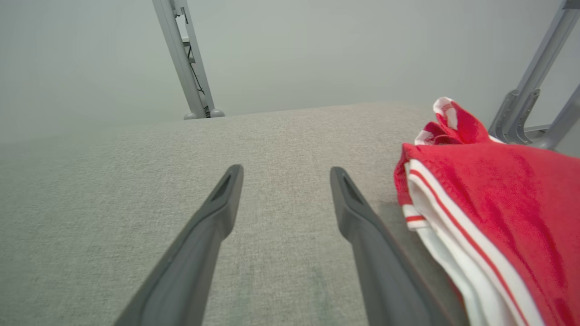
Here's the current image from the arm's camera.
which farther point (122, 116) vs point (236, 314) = point (122, 116)
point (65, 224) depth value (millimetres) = 194
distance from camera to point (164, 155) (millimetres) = 272
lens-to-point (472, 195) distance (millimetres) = 129
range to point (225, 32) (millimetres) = 547
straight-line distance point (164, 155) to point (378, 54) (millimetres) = 593
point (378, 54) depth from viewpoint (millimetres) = 605
